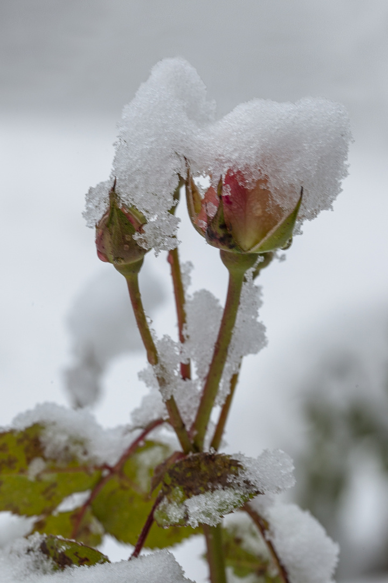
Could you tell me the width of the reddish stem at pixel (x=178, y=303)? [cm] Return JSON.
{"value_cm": 0.3}
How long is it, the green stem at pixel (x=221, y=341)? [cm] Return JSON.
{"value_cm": 5.7}
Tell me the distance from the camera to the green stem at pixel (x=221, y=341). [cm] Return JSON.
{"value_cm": 23.8}
